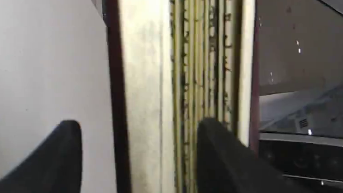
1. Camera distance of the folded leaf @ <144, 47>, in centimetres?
Looks like 10.8 cm.
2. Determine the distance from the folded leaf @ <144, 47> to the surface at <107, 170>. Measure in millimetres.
Roughly 566 mm in a straight line.
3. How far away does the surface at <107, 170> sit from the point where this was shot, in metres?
About 0.652 m.
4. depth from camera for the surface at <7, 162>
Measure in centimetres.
Around 29.1 cm.
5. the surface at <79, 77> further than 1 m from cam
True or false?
False
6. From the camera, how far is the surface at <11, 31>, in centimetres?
I'd say 31.9 cm.
